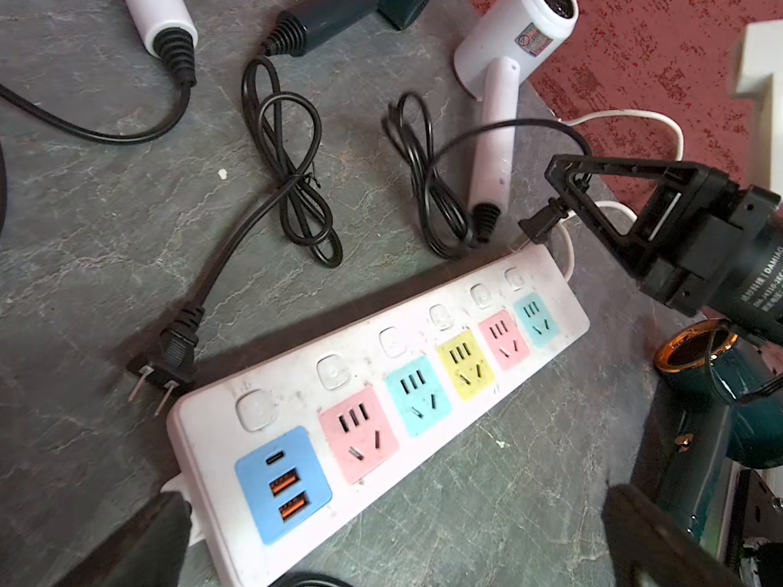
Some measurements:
Q: Would pulling the black plug @ (x=163, y=366) to the right bring it closer to the centre of the photo?
A: yes
Q: If the long white pastel-socket power strip @ (x=299, y=437) should be pushed toward the black plug @ (x=163, y=366), do the fingers go on its left or right side in the camera image?
A: right
